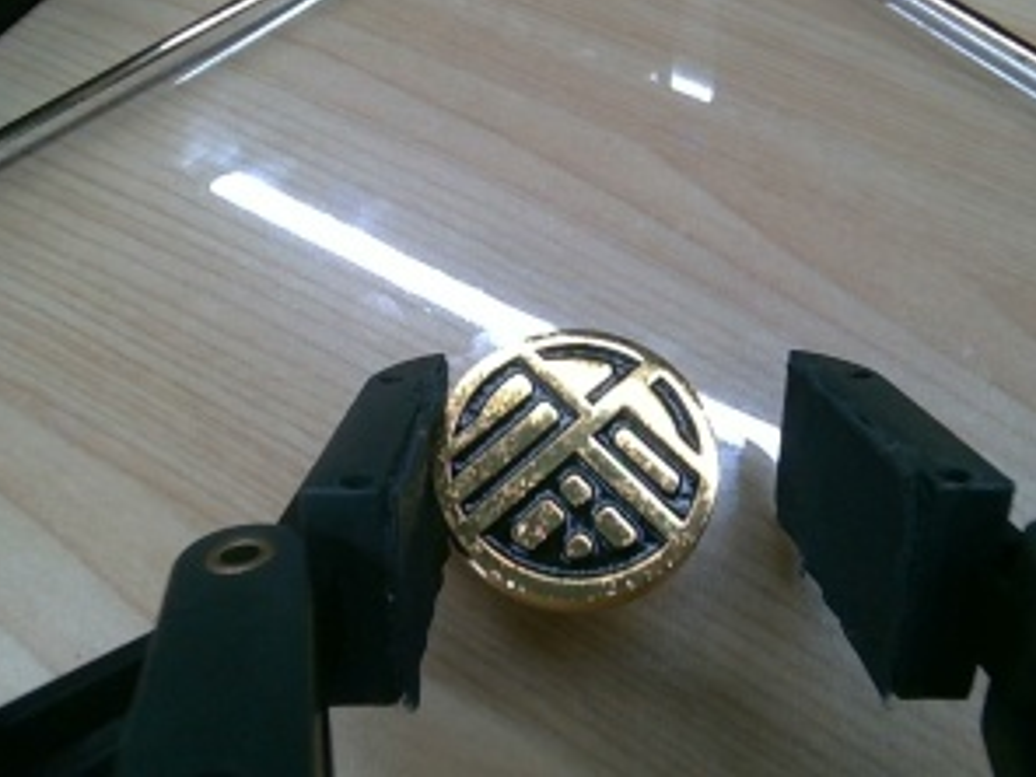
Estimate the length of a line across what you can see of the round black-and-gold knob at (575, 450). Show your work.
Actual size ≈ 3.1 cm
Edges: (575, 334), (575, 607)
Apparent size = 607 - 334 = 273 px
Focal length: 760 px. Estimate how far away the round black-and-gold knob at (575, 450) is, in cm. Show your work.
Distance from the camera = focal length * actual size / apparent size = 760 * 3.1 / 273 = 8.6 cm
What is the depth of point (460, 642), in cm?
10.6
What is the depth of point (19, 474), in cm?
11.7
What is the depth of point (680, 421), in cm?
8.8
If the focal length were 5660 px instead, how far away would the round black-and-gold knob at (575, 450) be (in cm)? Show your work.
Distance from the camera = focal length * actual size / apparent size = 5660 * 3.1 / 273 = 64.3 cm
